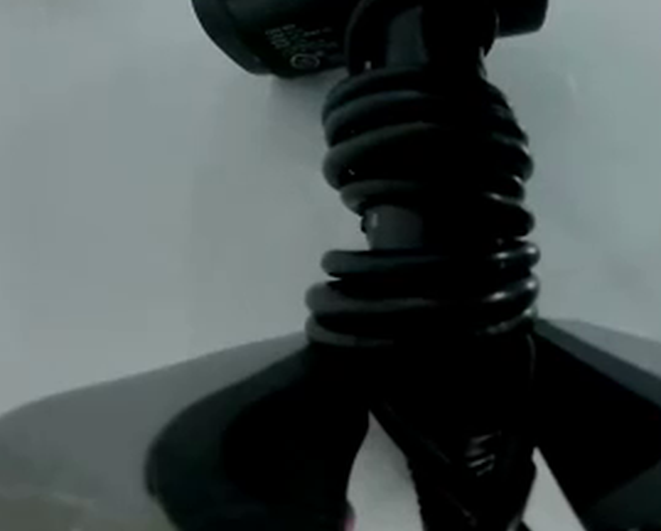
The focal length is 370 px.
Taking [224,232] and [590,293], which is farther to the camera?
[224,232]

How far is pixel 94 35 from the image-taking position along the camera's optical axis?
0.207 metres

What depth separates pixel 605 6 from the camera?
14.1 centimetres

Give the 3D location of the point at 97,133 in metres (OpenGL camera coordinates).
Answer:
(-0.134, 0.063, -0.193)

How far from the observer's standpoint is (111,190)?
7.39 inches

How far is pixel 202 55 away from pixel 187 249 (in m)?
0.107

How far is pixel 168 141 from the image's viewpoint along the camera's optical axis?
18.3 centimetres

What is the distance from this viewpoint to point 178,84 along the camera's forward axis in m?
0.187

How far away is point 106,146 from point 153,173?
0.038 m

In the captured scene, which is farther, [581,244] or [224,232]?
[224,232]

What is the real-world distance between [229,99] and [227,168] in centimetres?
3.8

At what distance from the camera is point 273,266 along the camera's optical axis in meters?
0.168

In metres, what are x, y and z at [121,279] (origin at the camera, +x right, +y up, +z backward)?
(-0.101, -0.011, -0.185)

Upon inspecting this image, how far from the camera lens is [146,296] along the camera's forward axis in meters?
0.181

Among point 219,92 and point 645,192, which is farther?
point 219,92

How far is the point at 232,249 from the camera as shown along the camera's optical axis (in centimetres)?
17.3

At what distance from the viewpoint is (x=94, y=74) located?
0.200 m

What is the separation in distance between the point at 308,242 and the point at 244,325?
4.5 centimetres

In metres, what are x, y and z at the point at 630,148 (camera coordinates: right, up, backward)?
(0.142, 0.047, -0.134)

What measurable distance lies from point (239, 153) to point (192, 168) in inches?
0.97

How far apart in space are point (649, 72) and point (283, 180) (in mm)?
206
